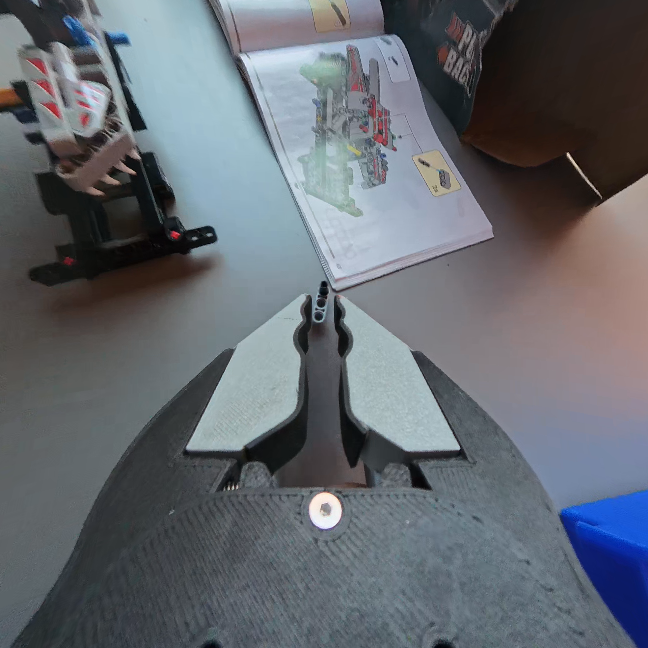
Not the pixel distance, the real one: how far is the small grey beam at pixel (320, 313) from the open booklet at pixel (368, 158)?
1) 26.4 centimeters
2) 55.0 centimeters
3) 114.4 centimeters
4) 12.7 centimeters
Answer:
4
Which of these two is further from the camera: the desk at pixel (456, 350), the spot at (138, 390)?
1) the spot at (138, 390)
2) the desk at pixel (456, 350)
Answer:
2
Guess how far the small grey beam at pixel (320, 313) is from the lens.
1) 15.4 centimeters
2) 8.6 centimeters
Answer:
1
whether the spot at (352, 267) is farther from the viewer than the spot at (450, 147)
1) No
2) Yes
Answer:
1
